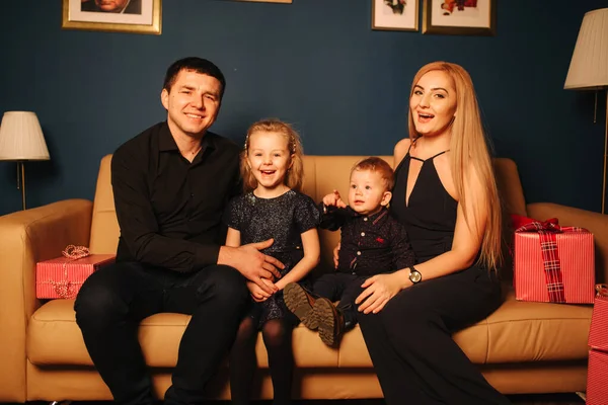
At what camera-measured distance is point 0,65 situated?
307 cm

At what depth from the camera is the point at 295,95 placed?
323 cm

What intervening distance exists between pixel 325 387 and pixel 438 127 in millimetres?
1105

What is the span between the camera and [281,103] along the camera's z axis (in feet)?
10.6

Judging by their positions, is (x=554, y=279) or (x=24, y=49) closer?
(x=554, y=279)

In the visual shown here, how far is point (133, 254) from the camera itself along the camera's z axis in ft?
7.12

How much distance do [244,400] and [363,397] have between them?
51cm

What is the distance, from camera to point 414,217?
7.37ft

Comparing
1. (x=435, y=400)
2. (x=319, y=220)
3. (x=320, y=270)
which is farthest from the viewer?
(x=320, y=270)

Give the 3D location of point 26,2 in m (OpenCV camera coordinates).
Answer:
(-1.50, -1.08, 3.05)

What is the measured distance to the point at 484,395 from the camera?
1811 millimetres

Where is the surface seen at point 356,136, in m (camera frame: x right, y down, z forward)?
(0.30, -0.39, 3.30)

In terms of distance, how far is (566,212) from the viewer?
2.65 m

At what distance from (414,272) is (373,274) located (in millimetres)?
207

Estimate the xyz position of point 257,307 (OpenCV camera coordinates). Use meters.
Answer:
(-0.17, 0.38, 2.06)

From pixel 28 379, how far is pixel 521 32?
10.3 ft

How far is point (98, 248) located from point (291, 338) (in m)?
1.15

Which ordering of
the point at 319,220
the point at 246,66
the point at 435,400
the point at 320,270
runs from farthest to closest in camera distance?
the point at 246,66, the point at 320,270, the point at 319,220, the point at 435,400

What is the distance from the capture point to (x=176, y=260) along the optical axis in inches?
83.1

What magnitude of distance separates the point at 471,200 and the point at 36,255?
167 centimetres

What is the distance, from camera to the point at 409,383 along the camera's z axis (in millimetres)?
1880

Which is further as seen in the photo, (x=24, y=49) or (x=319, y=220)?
(x=24, y=49)

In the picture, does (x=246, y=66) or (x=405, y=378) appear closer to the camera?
(x=405, y=378)
